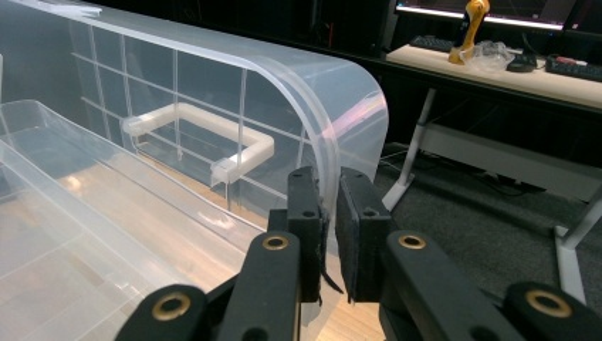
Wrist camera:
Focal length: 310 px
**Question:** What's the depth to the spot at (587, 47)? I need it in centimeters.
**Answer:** 106.4 centimeters.

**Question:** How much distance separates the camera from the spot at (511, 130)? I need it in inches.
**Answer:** 58.2 inches.

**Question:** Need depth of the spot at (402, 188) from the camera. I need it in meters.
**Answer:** 1.605 meters.

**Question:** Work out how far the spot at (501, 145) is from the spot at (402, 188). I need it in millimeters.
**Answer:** 483 millimeters.

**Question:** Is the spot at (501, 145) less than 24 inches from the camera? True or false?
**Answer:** False.

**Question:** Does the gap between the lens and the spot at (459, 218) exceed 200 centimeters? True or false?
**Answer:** False.

